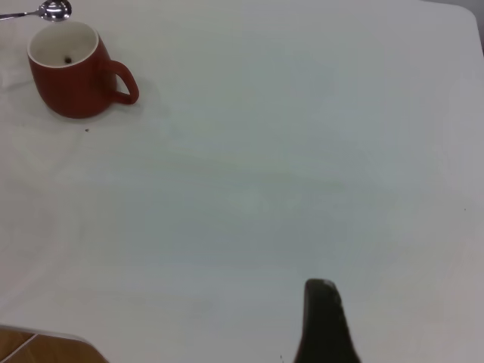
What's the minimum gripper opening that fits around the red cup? 8.8 cm.
